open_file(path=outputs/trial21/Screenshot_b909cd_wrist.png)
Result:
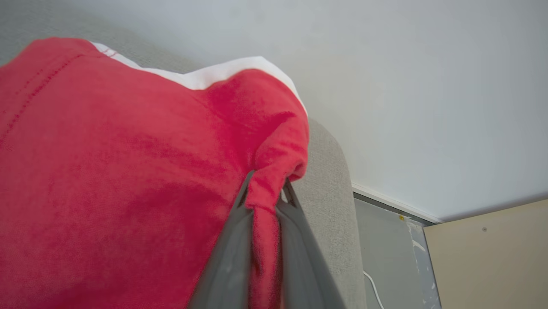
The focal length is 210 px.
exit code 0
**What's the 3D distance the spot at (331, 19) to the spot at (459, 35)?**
20.3 centimeters

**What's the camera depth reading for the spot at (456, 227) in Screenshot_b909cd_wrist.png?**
84.1 centimeters

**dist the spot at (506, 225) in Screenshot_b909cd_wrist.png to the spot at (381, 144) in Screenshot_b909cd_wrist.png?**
61.9 centimeters

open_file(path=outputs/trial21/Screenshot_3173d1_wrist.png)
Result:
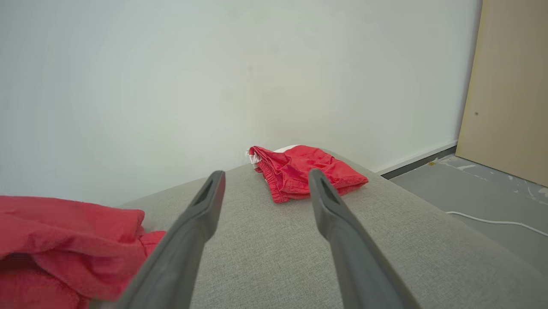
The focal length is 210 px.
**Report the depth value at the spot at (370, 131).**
78.2 centimeters

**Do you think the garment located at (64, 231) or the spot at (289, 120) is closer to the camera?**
the garment located at (64, 231)

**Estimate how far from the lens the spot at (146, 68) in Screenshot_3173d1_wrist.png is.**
51.2 centimeters

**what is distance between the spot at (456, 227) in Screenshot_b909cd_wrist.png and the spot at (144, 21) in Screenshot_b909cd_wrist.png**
118.5 centimeters

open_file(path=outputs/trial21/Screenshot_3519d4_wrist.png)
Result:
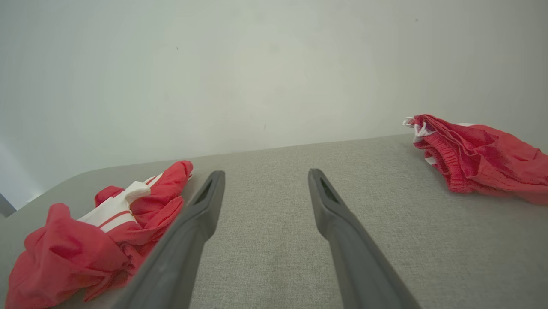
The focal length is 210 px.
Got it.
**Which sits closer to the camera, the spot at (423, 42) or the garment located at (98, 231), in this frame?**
the garment located at (98, 231)

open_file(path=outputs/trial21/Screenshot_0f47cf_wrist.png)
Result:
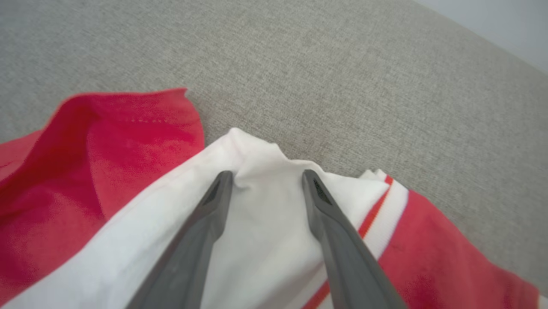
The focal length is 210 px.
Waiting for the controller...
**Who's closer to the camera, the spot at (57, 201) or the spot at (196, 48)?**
the spot at (57, 201)

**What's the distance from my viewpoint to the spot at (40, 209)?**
9.1 centimeters

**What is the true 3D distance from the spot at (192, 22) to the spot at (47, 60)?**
9.5 centimeters

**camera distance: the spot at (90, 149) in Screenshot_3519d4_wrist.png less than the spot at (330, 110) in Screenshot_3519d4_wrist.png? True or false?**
false

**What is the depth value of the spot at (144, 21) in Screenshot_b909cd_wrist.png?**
32.1 centimeters

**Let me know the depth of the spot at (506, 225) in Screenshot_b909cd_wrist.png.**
67.9 centimeters

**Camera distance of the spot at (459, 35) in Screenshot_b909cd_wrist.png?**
31.0 centimeters

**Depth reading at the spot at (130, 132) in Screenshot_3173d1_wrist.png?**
54.3 centimeters

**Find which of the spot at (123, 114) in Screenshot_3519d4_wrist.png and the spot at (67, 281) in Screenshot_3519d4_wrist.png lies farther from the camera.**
the spot at (123, 114) in Screenshot_3519d4_wrist.png

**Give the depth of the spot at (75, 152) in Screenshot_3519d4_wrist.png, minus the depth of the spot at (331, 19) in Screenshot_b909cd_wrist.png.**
46.2 centimeters

